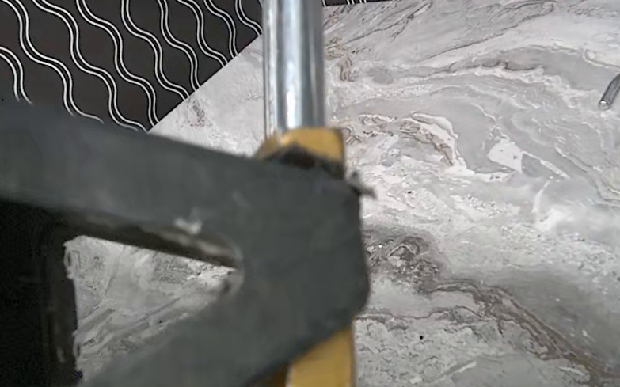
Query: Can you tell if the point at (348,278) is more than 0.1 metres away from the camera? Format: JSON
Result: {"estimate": false}
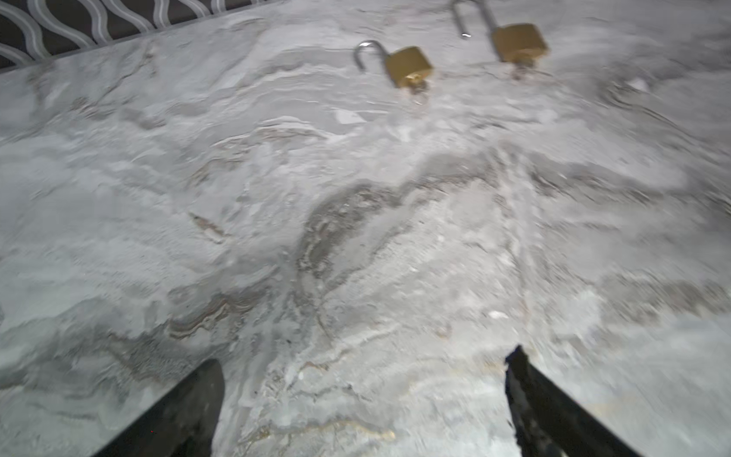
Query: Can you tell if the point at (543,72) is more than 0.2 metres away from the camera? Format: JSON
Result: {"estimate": true}
